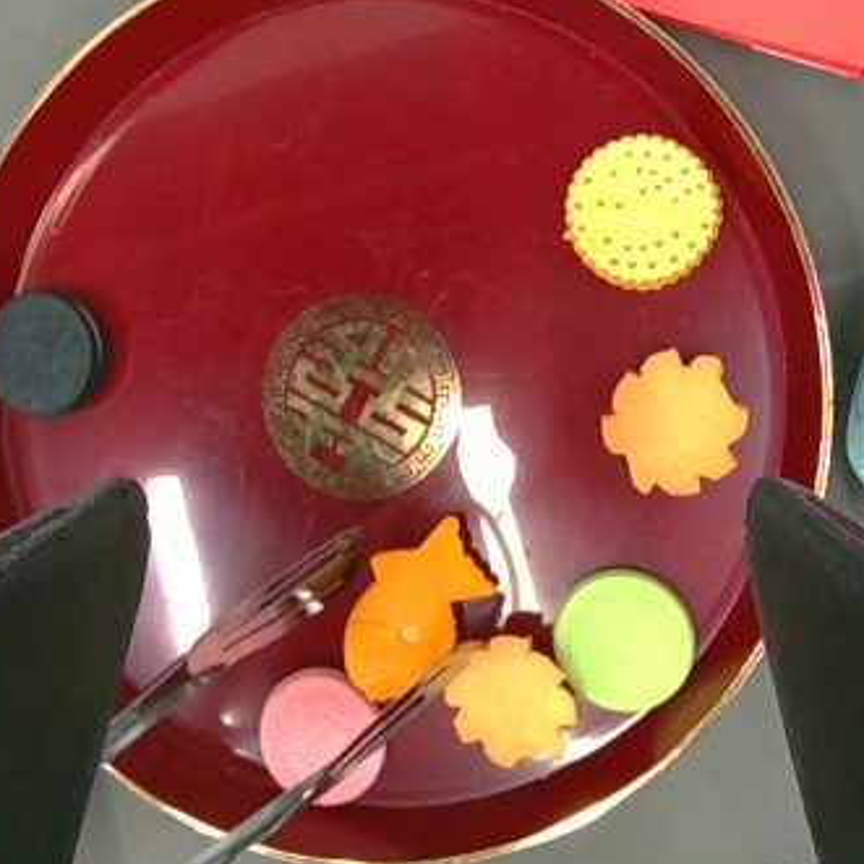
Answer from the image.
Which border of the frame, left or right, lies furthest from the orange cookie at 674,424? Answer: Left
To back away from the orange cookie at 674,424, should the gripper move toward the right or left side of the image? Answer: Left
